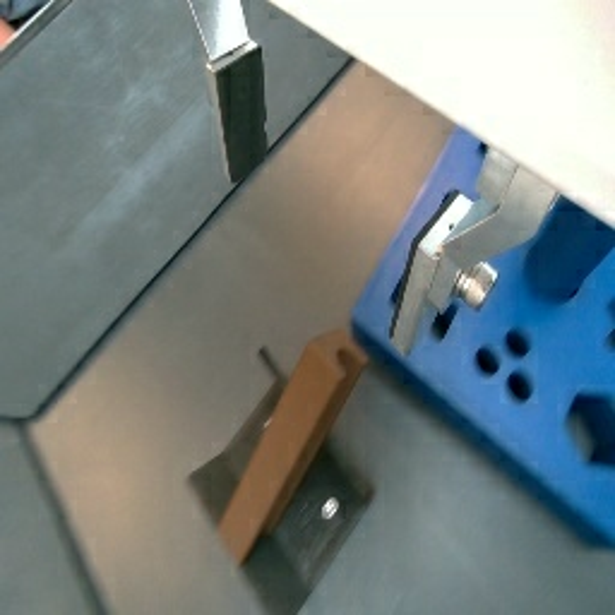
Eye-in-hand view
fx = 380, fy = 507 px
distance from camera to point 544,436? 27.4cm
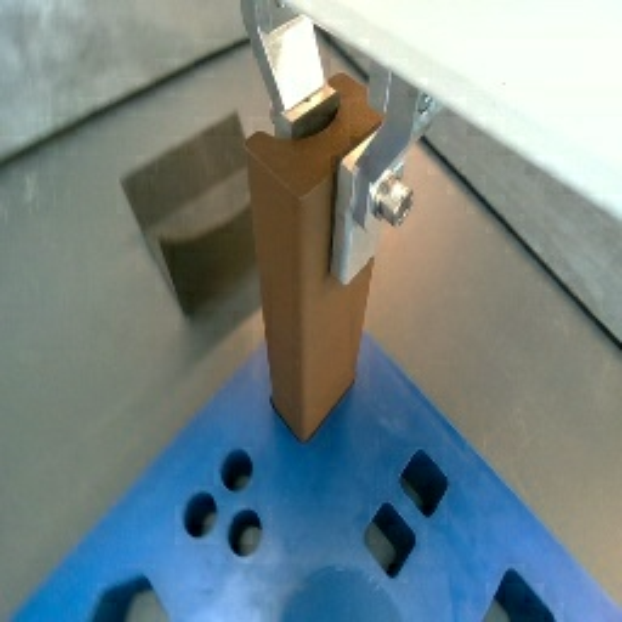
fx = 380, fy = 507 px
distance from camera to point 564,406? 29.5cm
